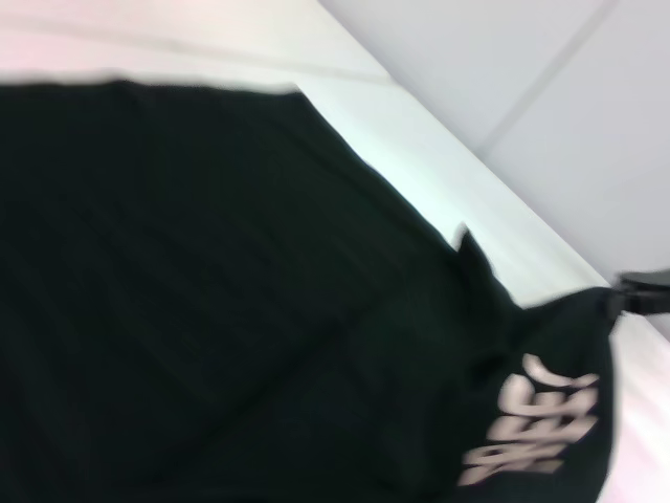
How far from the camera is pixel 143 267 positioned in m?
0.349

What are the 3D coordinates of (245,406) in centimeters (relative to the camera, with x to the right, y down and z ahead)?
(-4.1, 7.6, 31.9)

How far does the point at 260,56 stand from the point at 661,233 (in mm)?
563

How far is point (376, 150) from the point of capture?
2.322ft

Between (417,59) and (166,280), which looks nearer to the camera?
(166,280)

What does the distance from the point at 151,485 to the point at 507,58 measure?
817 mm

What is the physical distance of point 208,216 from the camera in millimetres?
419

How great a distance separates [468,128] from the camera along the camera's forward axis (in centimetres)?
95.7

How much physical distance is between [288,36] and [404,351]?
0.520 metres

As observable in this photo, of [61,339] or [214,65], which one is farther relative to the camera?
[214,65]

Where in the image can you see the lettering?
[529,430]

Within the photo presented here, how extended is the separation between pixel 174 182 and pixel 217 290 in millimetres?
94

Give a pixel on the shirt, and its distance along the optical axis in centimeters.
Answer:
[209, 293], 36.5 centimeters

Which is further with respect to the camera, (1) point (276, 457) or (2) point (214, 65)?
(2) point (214, 65)

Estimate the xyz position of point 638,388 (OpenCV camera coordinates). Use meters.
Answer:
(0.315, 0.136, 0.654)

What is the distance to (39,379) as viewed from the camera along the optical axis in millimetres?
264

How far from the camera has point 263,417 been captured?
32.0 centimetres

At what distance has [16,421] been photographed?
0.803 feet

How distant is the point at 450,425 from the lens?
398 mm
